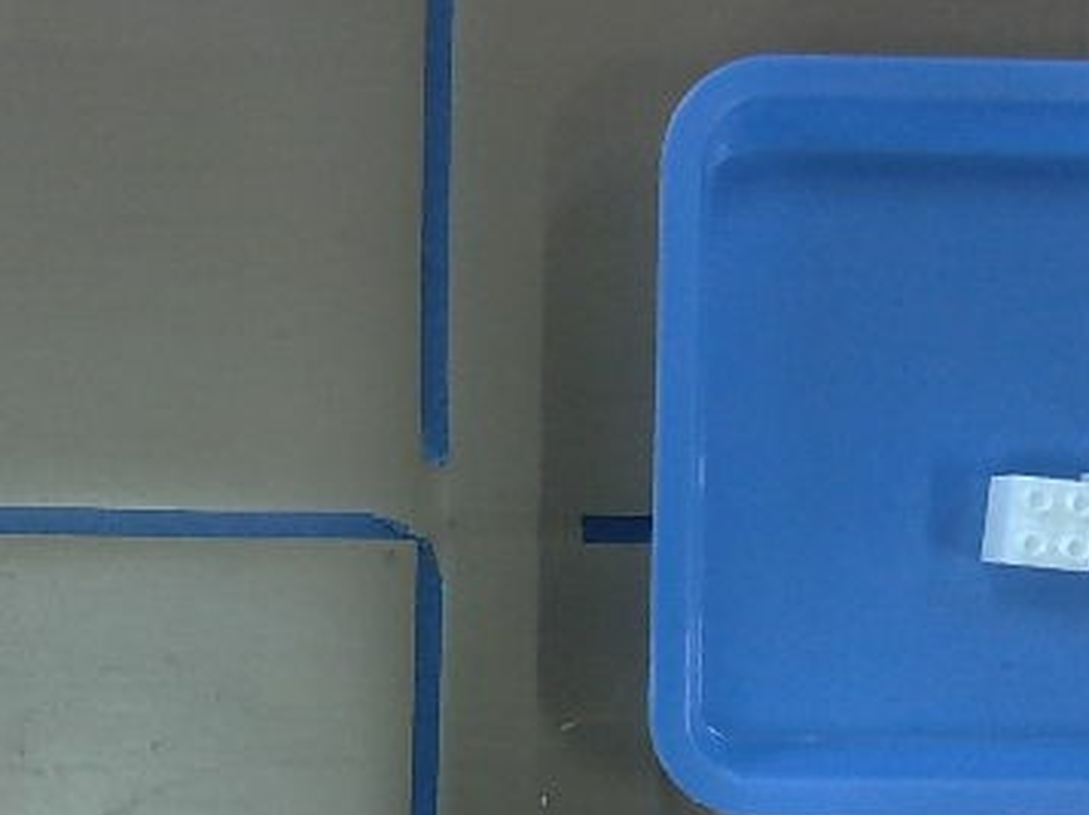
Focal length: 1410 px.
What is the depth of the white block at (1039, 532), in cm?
50.7
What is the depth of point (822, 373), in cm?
52.1
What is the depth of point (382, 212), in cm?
51.7
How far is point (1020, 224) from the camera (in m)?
0.518
